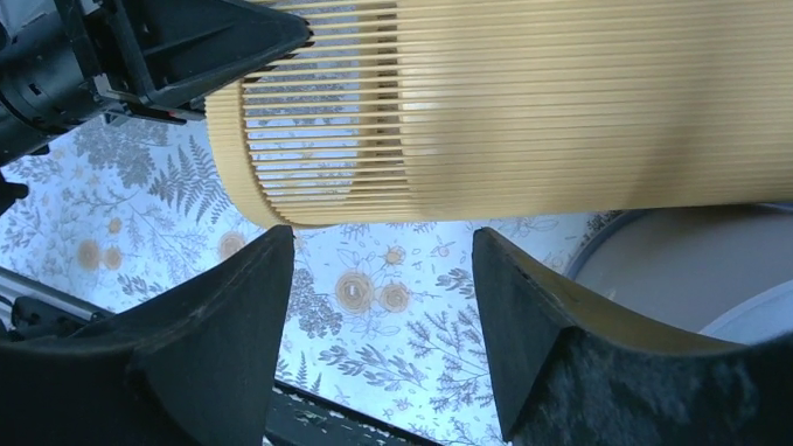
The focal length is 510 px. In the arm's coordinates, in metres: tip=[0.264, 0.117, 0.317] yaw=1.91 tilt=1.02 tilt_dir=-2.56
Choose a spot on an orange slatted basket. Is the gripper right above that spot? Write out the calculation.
Orange slatted basket: pixel (591, 49)
Going straight down, the gripper lands at: (516, 223)
Error right in the image ≈ 0.062 m
Error up in the image ≈ 0.081 m
Image right, in the arm's axes = (cos(yaw), sin(yaw)) = (cos(1.91), sin(1.91)) = (-0.333, 0.943)
Image up, in the arm's axes = (-sin(yaw), cos(yaw)) = (-0.943, -0.333)
Move = error right × image right + error up × image up = 0.062 × (-0.333, 0.943) + 0.081 × (-0.943, -0.333) = (-0.097, 0.031) m
Goal = tip + move = (0.264, 0.117) + (-0.097, 0.031) = (0.167, 0.148) m
Length of the move = √((-0.097)² + 0.031²) = 0.102 m
Lined up (within 0.02 m)? 0.102 ≥ 0.02, so no
